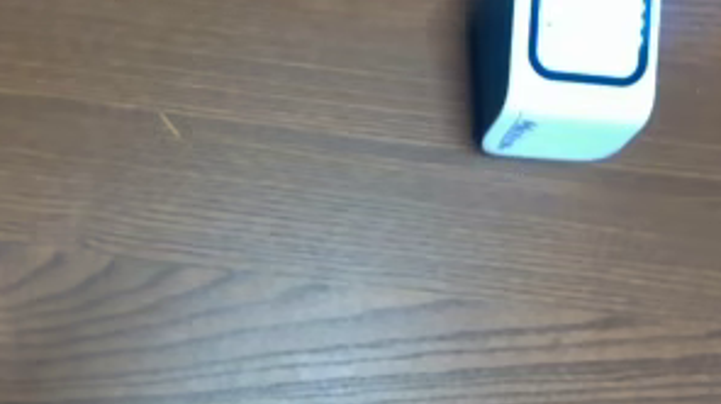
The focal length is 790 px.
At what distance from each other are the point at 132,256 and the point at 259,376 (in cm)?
9.5

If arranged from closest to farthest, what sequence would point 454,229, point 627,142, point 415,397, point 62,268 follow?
point 62,268, point 415,397, point 454,229, point 627,142

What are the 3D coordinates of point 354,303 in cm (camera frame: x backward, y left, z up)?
(-45.3, 0.5, -5.7)

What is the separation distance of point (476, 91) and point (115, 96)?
8.89 inches

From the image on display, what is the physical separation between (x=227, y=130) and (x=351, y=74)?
0.290 feet

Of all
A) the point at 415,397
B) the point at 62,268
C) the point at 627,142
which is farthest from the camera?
the point at 627,142

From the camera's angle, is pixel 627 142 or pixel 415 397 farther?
pixel 627 142

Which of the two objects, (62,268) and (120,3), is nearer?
(62,268)

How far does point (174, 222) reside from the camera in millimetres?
439

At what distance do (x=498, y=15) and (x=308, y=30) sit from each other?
0.12 m

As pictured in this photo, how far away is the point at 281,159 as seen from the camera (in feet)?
1.53

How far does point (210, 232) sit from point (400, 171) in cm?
12.2

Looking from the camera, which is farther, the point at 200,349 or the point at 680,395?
the point at 680,395

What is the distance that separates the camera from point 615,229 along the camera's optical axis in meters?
0.51

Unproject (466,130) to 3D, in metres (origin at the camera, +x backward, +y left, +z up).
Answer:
(-0.507, -0.065, 0.045)

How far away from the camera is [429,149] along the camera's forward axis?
496mm

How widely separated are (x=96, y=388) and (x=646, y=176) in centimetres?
36.4

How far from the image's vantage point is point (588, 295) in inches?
19.40

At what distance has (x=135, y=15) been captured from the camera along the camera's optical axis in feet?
1.55

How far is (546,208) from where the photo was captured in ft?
1.65

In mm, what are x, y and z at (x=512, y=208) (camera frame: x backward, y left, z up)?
(-498, -91, -4)

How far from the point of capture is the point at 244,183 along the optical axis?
457 millimetres

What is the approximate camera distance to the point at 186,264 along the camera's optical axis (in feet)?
1.42
